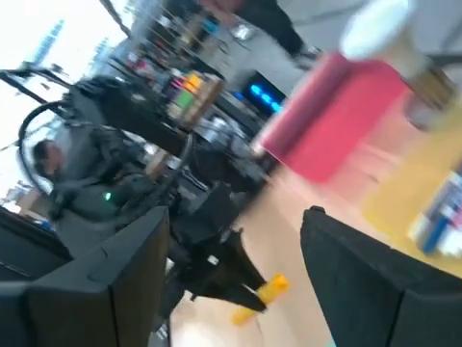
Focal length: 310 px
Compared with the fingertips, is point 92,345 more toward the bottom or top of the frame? Point 92,345 is closer to the bottom edge than the fingertips.
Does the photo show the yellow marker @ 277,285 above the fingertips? No.
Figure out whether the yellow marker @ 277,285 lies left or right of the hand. From what I can see, right.
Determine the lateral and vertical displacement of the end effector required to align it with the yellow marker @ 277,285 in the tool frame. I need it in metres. The gripper should go 0.064 m right and 0.164 m down.
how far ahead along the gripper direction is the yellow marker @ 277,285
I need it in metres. Approximately 0.161 m.
